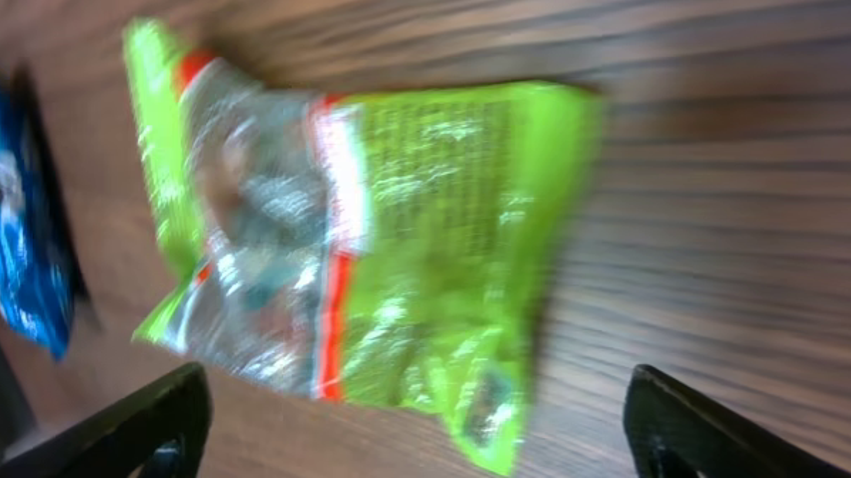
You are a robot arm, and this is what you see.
If you ran a tape measure from the lens to each object, which of the green packet at pixel (360,212) or the blue Oreo packet at pixel (26,251) would give the smaller reading? The green packet.
If a wipe transition reveals the image starting from the right edge, is the gripper revealed before or after the blue Oreo packet at pixel (26,251)? Before.
